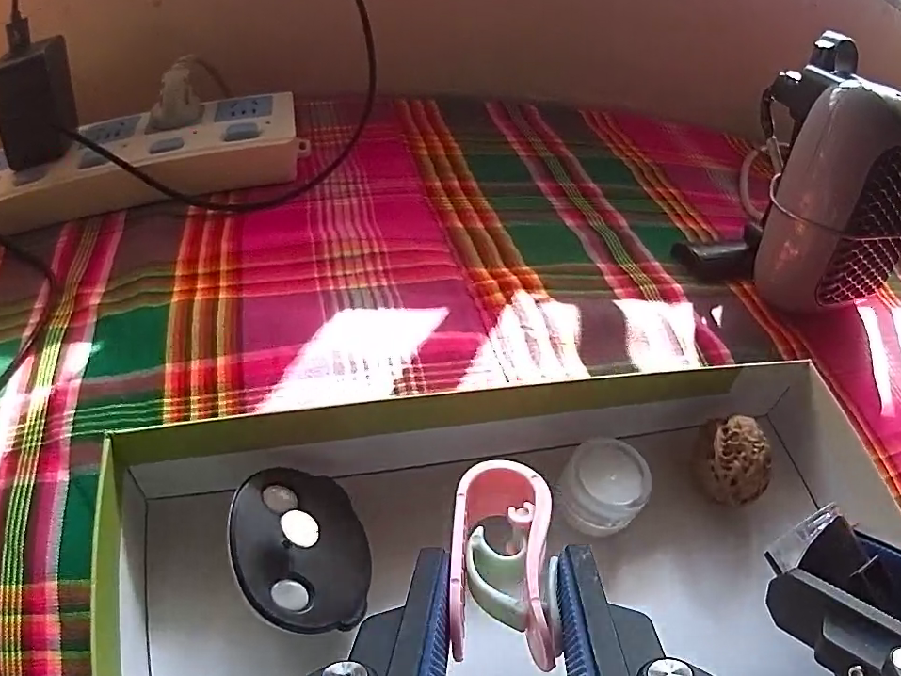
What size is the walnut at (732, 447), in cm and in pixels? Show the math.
Actual size ≈ 3.0 cm
Edge pixels: (732, 414), (732, 505)
Size in pixels = 505 - 414 = 91 px
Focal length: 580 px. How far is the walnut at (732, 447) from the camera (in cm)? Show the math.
Depth = focal length × actual size / size in pixels = 580 × 3.0 / 91 = 19.1 cm
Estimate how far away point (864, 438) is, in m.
0.238
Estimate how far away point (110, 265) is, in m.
0.216
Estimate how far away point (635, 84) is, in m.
0.405
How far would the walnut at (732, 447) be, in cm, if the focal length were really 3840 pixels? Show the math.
Depth = focal length × actual size / size in pixels = 3840 × 3.0 / 91 = 126.6 cm
